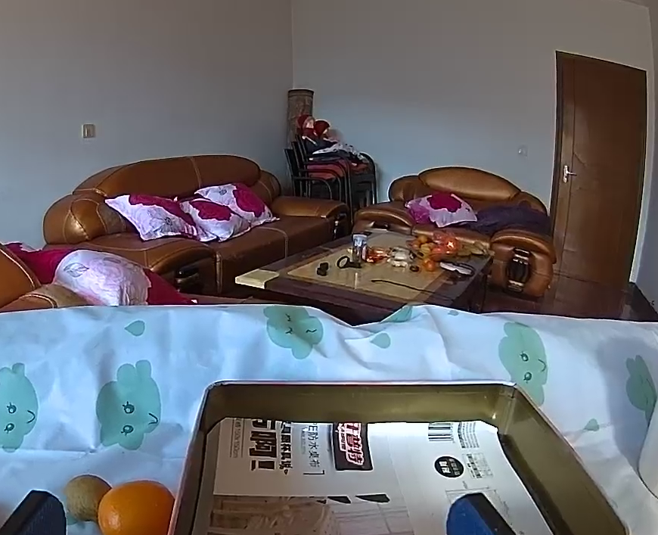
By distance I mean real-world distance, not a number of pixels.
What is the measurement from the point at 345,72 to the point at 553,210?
2.37 metres

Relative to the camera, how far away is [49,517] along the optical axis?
0.07 metres

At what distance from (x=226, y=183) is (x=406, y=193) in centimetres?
157.8

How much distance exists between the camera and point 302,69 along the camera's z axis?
4.57 metres

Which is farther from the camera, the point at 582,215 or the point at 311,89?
the point at 311,89

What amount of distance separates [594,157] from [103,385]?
4561mm

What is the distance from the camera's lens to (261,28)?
4049 millimetres

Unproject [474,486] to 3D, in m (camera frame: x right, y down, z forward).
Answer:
(0.092, 0.125, 0.246)

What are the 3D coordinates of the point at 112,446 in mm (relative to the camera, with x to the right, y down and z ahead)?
(-134, 108, 250)

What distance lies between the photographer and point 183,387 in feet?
0.94

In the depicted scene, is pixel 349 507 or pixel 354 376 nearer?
pixel 349 507

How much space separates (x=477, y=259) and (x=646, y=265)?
2.55m

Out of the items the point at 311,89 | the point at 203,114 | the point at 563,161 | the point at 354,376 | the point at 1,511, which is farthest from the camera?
the point at 311,89

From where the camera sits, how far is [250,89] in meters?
4.03

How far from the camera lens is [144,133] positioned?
298.5 centimetres

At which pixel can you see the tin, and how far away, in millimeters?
(393,485), 246 millimeters

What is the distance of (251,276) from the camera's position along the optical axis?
5.876ft

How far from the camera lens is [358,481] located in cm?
24.8
